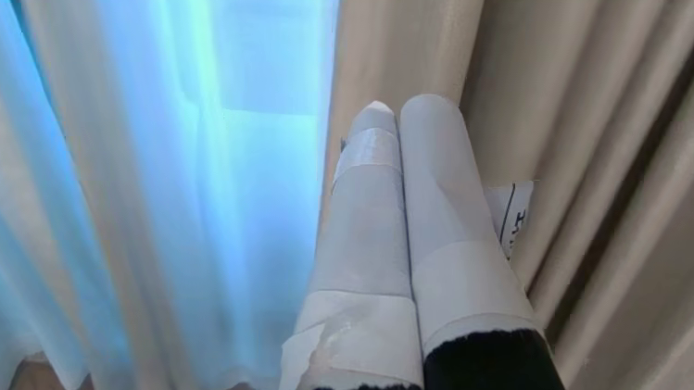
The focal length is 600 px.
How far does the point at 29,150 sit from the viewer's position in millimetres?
678

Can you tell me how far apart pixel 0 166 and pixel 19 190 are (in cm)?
4.2

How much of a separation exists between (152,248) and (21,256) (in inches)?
10.18

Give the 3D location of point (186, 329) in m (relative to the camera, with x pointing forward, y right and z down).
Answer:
(0.895, -0.235, 0.196)

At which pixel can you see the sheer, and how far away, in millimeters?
(106, 149), 633 millimeters

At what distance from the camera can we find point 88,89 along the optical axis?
0.58 metres

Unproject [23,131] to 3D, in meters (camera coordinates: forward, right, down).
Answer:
(0.661, -0.358, -0.071)

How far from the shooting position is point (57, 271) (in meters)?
0.83

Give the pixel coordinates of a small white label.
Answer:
(517, 213)

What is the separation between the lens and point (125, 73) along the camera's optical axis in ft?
1.90

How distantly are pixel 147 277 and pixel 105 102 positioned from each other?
27.9 centimetres

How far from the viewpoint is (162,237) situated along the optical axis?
745mm

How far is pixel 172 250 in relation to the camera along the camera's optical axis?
30.10 inches

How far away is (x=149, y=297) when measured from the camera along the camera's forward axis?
0.82 metres

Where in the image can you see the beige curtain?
[681,103]

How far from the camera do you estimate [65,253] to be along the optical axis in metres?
0.80
